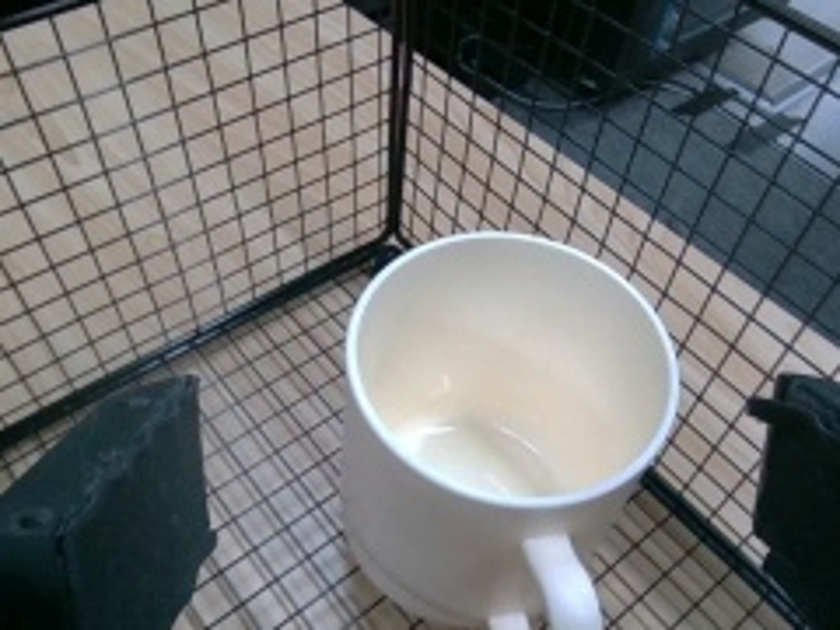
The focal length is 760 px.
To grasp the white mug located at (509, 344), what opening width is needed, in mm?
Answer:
Best guess: 64 millimeters.
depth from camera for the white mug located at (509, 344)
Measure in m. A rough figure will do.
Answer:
About 0.24 meters from the camera.
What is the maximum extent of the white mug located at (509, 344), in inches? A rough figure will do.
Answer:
Around 4 inches, longest side.
